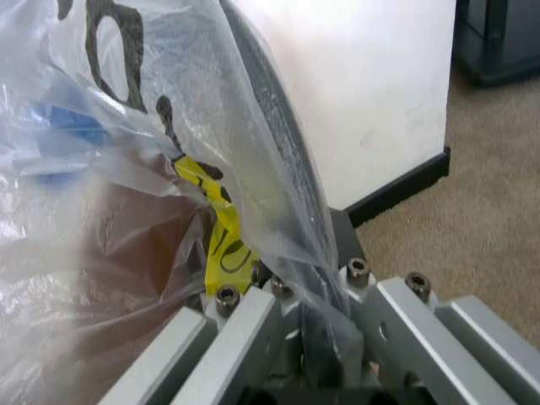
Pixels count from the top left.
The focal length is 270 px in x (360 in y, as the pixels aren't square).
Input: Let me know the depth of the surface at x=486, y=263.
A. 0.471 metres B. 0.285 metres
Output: A. 0.471 metres
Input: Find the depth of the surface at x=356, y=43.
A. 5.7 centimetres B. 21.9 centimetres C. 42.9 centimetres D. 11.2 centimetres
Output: C. 42.9 centimetres
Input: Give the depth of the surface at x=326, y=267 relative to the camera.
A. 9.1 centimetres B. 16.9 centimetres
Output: A. 9.1 centimetres
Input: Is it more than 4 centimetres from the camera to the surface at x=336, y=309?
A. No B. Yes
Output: B. Yes
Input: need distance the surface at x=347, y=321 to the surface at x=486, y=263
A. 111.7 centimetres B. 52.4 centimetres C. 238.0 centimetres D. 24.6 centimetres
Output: B. 52.4 centimetres
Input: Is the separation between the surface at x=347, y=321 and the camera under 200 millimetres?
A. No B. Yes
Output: B. Yes
